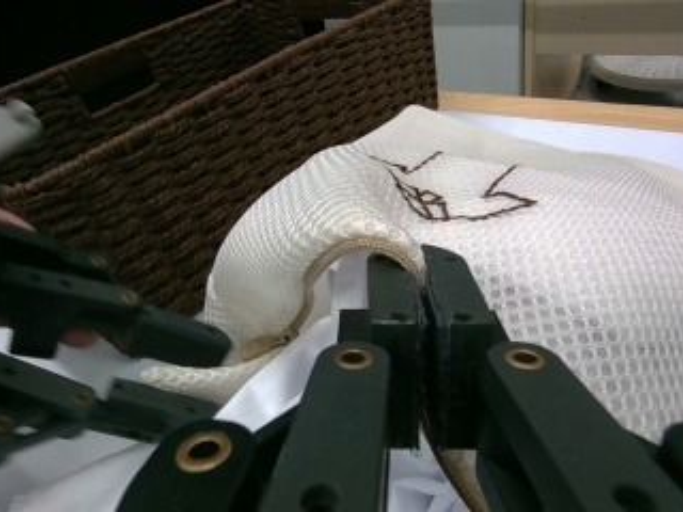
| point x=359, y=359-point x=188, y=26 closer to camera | point x=359, y=359 |
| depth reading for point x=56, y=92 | 44.4 cm |
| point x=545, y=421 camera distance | 5.5 cm |
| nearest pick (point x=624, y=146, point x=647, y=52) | point x=624, y=146 |
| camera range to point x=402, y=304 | 8.4 cm |
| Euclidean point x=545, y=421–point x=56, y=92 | 51.3 cm |
